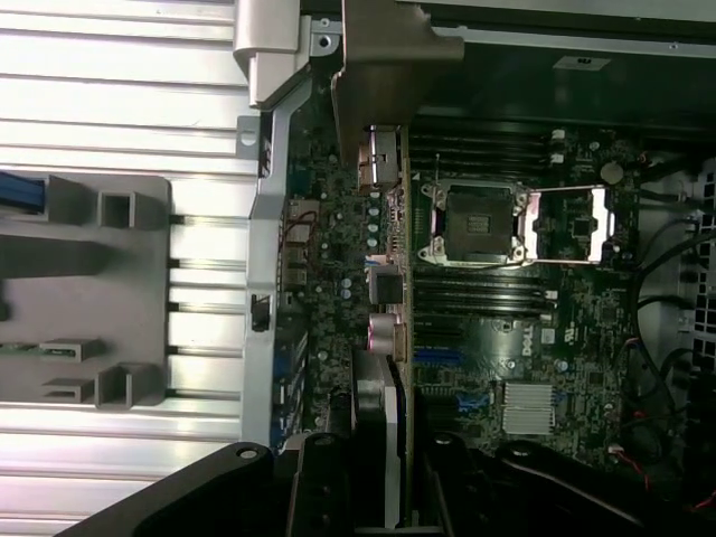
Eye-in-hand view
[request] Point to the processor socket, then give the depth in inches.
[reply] (x=474, y=224), 14.9 inches
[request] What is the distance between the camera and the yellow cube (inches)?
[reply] Not visible.
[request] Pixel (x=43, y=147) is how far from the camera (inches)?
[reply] Approx. 15.5 inches.
